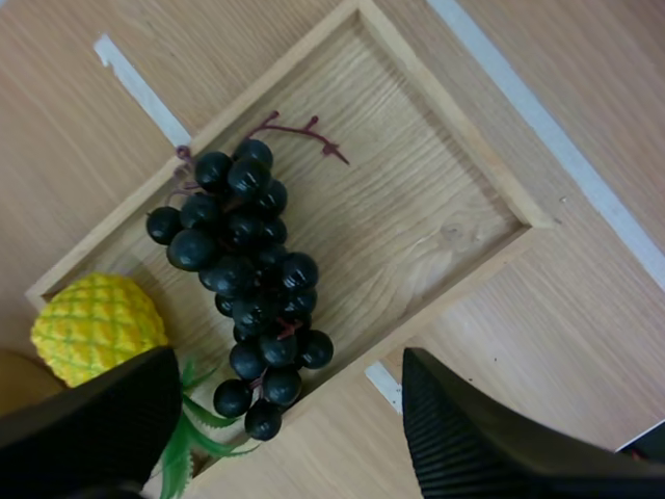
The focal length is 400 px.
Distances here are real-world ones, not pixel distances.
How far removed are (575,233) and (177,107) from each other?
0.246 meters

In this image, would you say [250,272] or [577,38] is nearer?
[250,272]

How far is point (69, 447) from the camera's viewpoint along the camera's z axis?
0.070 meters

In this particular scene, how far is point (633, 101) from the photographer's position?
0.714 feet

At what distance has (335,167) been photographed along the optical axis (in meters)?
0.230

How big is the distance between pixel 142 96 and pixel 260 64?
7.6 centimetres

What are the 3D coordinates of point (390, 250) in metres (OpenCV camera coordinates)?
(0.032, -0.002, 0.232)

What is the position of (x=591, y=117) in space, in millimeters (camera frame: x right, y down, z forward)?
(142, -75, 221)

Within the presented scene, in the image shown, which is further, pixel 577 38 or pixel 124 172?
pixel 124 172

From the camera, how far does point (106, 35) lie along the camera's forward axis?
0.243 metres

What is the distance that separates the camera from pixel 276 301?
0.196 metres

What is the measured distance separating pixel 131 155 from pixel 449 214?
7.75 inches

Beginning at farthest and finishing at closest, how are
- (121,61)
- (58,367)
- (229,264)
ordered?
(121,61) > (58,367) > (229,264)

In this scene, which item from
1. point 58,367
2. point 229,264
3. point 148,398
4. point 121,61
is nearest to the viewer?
point 148,398

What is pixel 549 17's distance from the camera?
0.217 meters

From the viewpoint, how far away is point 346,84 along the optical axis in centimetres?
22.3

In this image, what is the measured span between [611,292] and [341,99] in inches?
7.49

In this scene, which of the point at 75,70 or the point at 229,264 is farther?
the point at 75,70

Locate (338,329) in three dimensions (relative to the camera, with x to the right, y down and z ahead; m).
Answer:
(0.002, 0.045, 0.241)

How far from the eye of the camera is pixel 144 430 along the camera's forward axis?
0.097 m

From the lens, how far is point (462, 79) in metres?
0.225

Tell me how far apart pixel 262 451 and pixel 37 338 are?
0.485 feet
